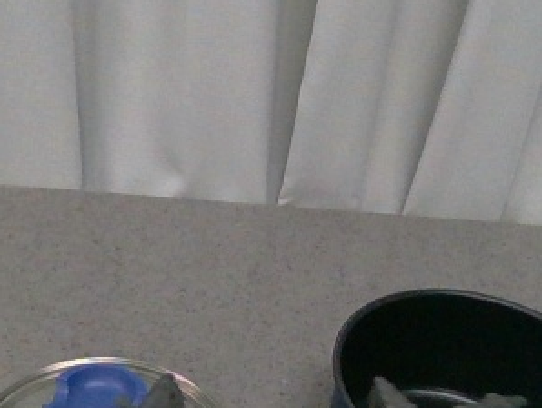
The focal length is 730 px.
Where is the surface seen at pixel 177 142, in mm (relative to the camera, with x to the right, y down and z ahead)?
(-92, -58, 708)

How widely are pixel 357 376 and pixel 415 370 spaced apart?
0.058 metres

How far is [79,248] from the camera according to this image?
2.070 ft

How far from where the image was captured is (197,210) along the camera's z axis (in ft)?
2.336

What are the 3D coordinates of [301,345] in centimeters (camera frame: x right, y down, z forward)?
(2.2, 10.7, 54.9)

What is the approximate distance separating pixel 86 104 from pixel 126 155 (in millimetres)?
63

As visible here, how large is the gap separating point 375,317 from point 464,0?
0.327 metres

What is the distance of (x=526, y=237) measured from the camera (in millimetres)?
737

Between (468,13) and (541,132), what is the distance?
15.3 centimetres

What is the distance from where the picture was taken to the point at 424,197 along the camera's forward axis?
0.742m

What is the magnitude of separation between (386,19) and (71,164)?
12.71 inches

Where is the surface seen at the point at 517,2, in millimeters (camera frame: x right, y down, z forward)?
(202, -165, 637)

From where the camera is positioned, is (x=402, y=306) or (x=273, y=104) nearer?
(x=402, y=306)

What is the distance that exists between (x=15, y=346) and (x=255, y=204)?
11.83 inches

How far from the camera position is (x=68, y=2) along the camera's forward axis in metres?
0.638

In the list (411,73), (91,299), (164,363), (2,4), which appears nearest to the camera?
(164,363)

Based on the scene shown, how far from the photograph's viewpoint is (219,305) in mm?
582

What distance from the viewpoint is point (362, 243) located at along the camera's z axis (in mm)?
694

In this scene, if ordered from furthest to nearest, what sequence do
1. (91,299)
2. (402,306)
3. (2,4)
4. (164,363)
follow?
(2,4) → (91,299) → (164,363) → (402,306)

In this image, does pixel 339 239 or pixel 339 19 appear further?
pixel 339 239

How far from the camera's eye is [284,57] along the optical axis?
67.5cm

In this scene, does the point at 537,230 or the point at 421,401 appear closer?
the point at 421,401

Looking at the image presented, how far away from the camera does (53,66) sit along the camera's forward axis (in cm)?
65.9
